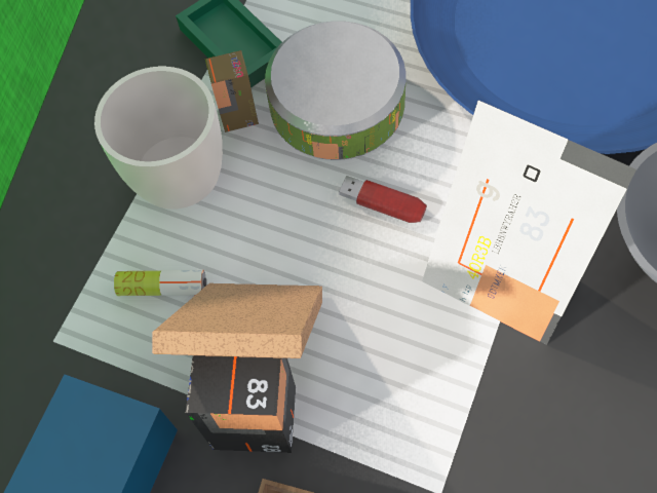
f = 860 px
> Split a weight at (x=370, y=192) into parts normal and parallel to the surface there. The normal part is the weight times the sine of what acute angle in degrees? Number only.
88
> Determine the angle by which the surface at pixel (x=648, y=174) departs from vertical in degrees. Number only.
29
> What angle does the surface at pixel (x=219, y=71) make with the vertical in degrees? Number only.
90
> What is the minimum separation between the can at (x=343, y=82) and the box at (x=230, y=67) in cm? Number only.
0.8
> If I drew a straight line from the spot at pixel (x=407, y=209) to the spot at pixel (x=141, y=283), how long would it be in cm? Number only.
15.7
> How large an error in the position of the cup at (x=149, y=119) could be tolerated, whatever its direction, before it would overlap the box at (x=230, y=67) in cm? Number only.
0.6
